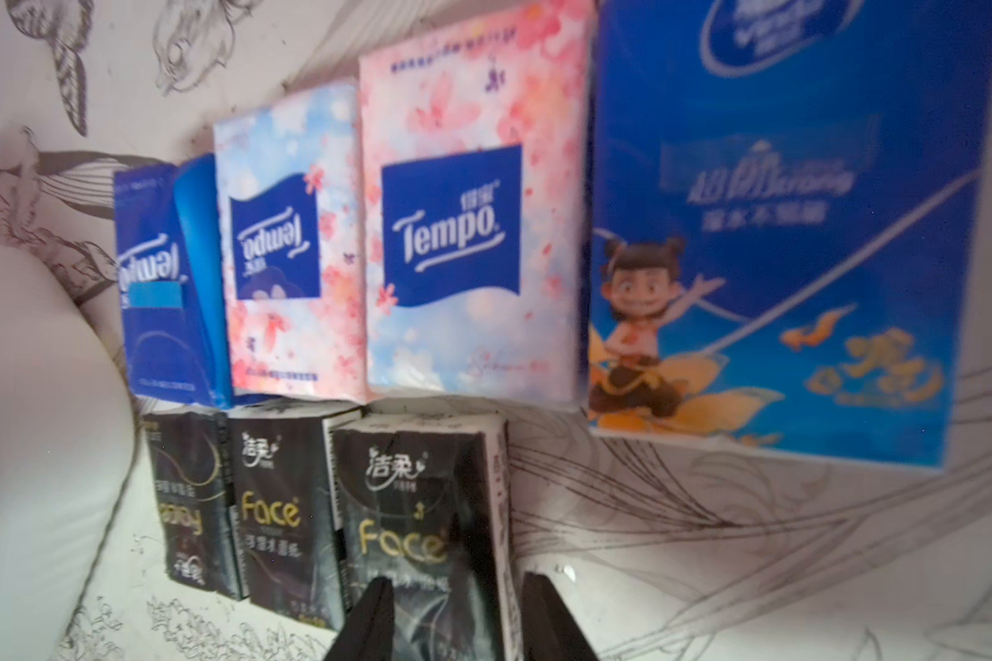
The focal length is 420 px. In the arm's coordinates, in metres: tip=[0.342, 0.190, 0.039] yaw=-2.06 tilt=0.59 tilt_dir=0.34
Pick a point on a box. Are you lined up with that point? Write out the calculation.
Box: at (420, 470)
Where the gripper would land: (474, 583)
Gap right in the picture ~ -0.015 m
Gap up in the picture ~ 0.024 m
Picture right, in the arm's axes = (cos(yaw), sin(yaw)) = (cos(-2.06), sin(-2.06)) = (-0.470, -0.883)
Picture up, in the arm's axes = (-sin(yaw), cos(yaw)) = (0.883, -0.470)
Move = gap right * picture right + gap up * picture up = -0.015 * (-0.470, -0.883) + 0.024 * (0.883, -0.470) = (0.028, 0.002) m
New position = tip + move = (0.342, 0.190) + (0.028, 0.002) = (0.370, 0.192) m
Distance to move = sqrt(0.028**2 + 0.002**2) = 0.028 m
Lined up (within 0.02 m)? 0.028 >= 0.02, so no
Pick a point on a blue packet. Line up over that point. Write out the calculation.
Blue packet: at (791, 122)
Where the gripper would land: (474, 583)
Gap right in the picture ~ 0.055 m
Gap up in the picture ~ 0.087 m
Picture right, in the arm's axes = (cos(yaw), sin(yaw)) = (cos(-2.06), sin(-2.06)) = (-0.470, -0.883)
Picture up, in the arm's axes = (-sin(yaw), cos(yaw)) = (0.883, -0.470)
Move = gap right * picture right + gap up * picture up = 0.055 * (-0.470, -0.883) + 0.087 * (0.883, -0.470) = (0.051, -0.089) m
New position = tip + move = (0.342, 0.190) + (0.051, -0.089) = (0.393, 0.101) m
Distance to move = sqrt(0.051**2 + (-0.089)**2) = 0.103 m
Lined up to begin with (within 0.02 m)? 0.103 >= 0.02, so no
